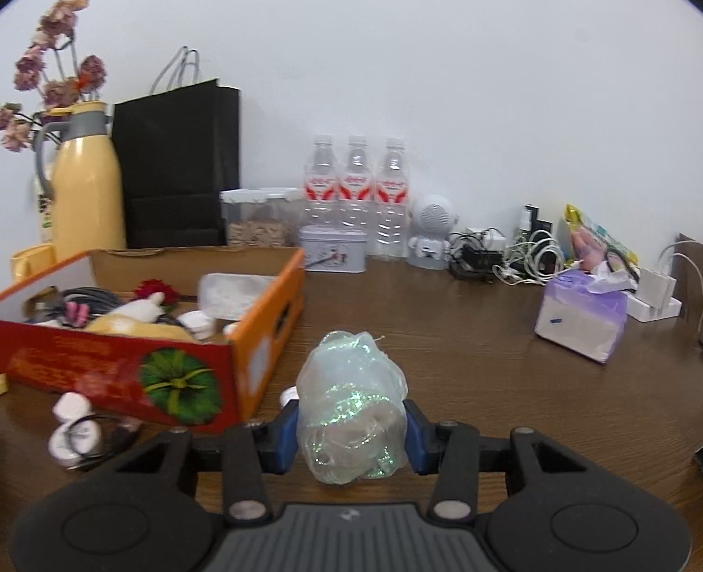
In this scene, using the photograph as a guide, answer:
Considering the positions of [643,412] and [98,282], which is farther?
[98,282]

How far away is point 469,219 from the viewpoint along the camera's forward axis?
25.45 inches

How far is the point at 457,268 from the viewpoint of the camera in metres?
0.60

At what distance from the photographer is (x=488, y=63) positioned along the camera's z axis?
541mm

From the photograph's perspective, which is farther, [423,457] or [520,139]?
[520,139]

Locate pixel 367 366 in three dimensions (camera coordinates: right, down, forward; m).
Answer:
(0.006, 0.031, 0.134)

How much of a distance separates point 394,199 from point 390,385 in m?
0.50

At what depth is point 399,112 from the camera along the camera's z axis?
589 millimetres

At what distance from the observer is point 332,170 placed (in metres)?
0.60

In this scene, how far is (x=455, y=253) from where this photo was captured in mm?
625

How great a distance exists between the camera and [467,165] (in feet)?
2.01

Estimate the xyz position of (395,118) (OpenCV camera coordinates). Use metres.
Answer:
(0.081, -0.312, 0.593)

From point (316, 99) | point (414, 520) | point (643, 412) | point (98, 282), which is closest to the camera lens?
point (414, 520)

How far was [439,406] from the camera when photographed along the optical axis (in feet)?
0.79

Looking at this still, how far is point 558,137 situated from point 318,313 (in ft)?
1.96

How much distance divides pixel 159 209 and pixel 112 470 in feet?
1.97

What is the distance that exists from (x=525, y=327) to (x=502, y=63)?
523 millimetres

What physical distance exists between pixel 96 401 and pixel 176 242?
0.42m

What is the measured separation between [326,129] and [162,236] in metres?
0.35

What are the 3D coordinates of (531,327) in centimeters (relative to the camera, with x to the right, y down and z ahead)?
(22.4, 4.6, 39.2)

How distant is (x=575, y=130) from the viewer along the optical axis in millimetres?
564

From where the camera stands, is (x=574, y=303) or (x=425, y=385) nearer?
(x=425, y=385)

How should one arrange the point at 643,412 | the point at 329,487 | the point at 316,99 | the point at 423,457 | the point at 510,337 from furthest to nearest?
the point at 316,99, the point at 510,337, the point at 643,412, the point at 329,487, the point at 423,457
